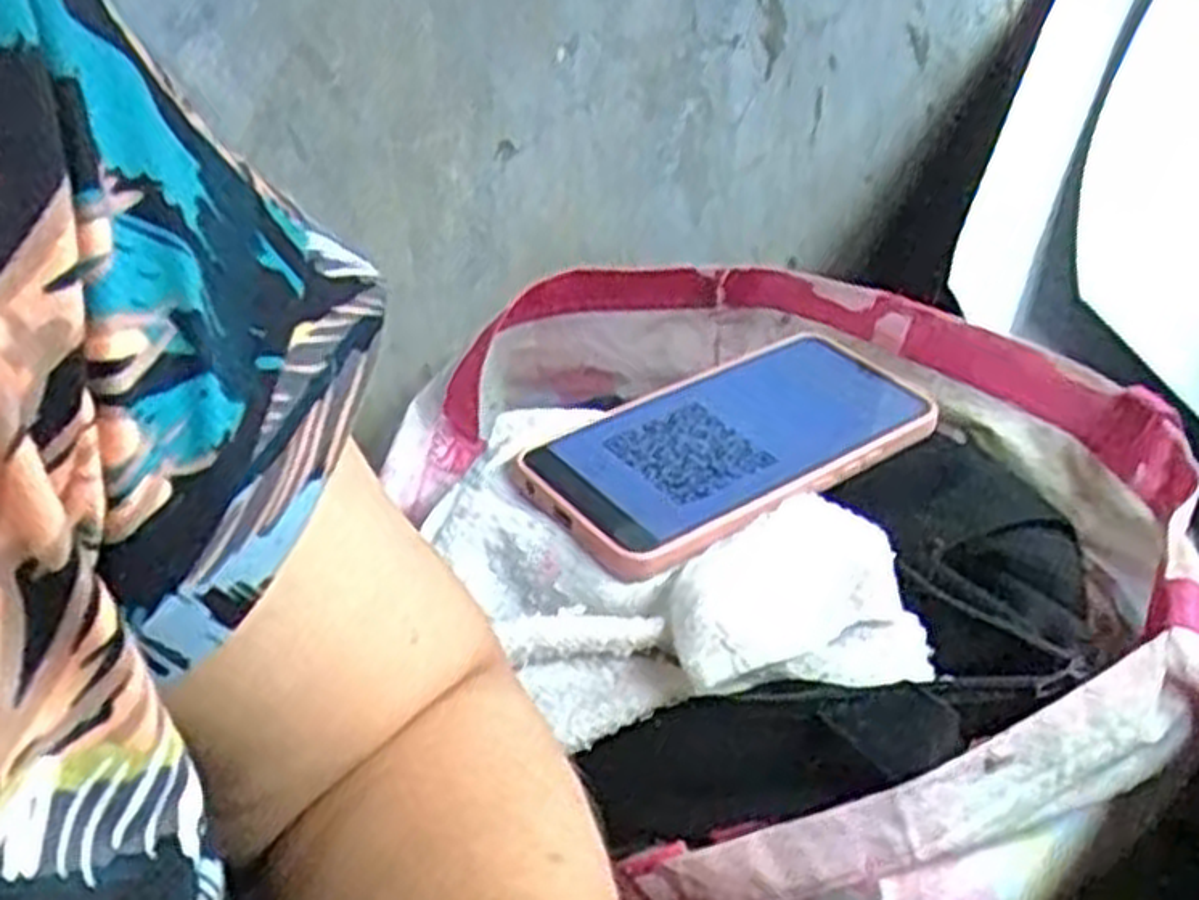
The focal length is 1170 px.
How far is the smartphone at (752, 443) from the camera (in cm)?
46.6
